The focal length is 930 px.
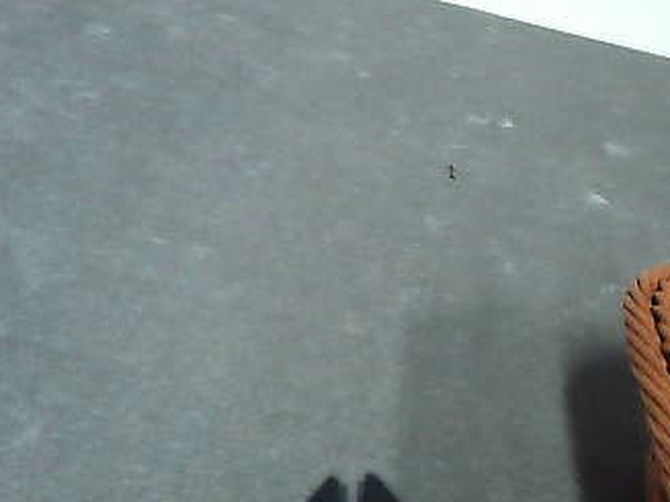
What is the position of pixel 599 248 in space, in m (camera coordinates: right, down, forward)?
(0.130, -0.001, 0.453)

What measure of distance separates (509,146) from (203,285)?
0.784ft

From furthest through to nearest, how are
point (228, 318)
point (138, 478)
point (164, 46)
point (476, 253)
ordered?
point (164, 46), point (476, 253), point (228, 318), point (138, 478)

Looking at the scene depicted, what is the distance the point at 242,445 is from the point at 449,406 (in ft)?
0.262

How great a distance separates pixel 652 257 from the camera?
458 millimetres

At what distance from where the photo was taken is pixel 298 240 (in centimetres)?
40.8

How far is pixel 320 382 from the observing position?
33.2 centimetres

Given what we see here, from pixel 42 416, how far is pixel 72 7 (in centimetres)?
35.7

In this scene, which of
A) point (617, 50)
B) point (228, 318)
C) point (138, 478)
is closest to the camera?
point (138, 478)

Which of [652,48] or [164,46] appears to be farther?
[652,48]

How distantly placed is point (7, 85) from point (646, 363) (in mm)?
349

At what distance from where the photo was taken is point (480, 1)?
29.19 inches

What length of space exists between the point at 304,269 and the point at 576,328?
118mm

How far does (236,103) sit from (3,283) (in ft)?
0.659

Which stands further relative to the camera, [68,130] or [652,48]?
[652,48]

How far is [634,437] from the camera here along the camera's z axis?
0.340 meters

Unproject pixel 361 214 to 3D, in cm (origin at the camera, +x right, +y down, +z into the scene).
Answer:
(1.3, -1.7, 43.7)

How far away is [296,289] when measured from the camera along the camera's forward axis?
14.79 inches

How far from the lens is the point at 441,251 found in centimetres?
42.4

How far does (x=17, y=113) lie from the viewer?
17.81 inches

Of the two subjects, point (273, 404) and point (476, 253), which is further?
point (476, 253)

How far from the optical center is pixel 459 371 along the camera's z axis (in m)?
0.353

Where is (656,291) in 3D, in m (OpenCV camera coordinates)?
(0.104, 0.013, 0.297)
